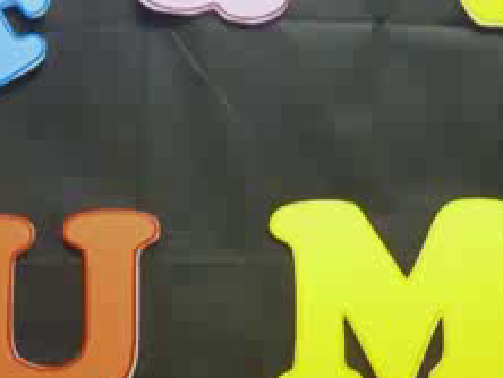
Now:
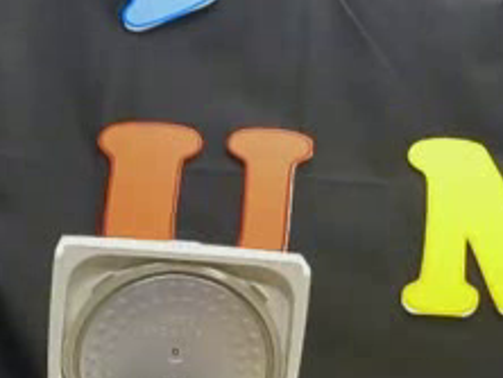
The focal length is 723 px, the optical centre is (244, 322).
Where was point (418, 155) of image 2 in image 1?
[281, 223]
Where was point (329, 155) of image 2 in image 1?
[180, 233]
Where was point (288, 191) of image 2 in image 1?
[135, 280]
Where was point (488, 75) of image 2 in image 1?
[358, 120]
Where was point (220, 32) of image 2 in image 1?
[50, 100]
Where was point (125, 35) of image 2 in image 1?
out of view
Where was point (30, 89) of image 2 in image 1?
out of view
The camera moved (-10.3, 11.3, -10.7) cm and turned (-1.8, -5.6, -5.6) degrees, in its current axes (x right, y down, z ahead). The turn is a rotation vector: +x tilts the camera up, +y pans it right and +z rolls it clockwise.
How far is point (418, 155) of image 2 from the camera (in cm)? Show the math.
Match in image 1: (281, 223)
Lens distortion: too large to triangulate
Depth by eye ≈ 98.8 cm
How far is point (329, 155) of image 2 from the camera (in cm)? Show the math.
Match in image 1: (180, 233)
Lens distortion: too large to triangulate
Depth by eye ≈ 100.6 cm
